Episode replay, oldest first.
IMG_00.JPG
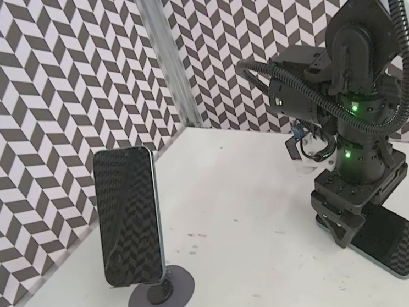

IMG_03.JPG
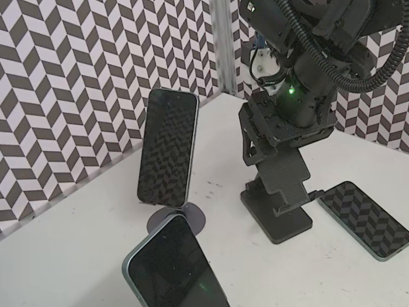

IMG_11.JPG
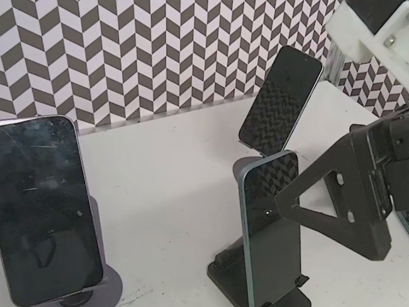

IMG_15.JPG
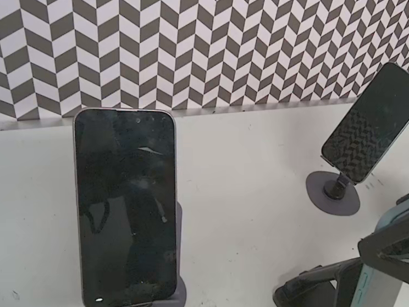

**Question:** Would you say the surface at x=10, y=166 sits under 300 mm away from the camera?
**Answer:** No.

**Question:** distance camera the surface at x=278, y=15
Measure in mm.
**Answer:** Approximately 567 mm.

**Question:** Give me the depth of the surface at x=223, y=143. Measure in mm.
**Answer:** Approximately 562 mm.

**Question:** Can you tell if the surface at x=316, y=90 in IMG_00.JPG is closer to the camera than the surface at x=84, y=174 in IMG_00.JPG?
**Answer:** Yes.

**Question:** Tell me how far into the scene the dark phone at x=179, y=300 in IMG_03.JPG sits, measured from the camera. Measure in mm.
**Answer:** Approximately 342 mm.

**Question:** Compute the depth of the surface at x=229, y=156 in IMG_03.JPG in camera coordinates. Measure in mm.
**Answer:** Approximately 692 mm.

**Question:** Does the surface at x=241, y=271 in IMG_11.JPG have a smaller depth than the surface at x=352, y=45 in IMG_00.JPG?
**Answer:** No.

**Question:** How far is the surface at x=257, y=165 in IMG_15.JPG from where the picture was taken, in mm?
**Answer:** Approximately 538 mm.

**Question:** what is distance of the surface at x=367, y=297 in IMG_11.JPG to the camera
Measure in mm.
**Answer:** Approximately 421 mm.

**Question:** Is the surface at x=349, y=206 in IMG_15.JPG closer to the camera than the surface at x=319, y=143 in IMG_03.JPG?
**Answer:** Yes.

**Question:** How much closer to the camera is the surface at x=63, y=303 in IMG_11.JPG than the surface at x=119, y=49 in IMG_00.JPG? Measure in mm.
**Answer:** 311 mm.

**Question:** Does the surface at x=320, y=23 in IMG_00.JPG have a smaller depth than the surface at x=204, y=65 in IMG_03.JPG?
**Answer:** Yes.

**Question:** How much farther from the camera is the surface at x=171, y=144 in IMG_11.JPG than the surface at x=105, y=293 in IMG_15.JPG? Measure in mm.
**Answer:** 313 mm.

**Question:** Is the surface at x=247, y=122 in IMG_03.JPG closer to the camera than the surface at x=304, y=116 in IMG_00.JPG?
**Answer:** No.

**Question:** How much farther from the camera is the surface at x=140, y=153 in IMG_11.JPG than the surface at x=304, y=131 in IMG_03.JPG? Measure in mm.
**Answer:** 173 mm.

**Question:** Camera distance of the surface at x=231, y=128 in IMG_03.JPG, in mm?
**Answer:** Approximately 766 mm.

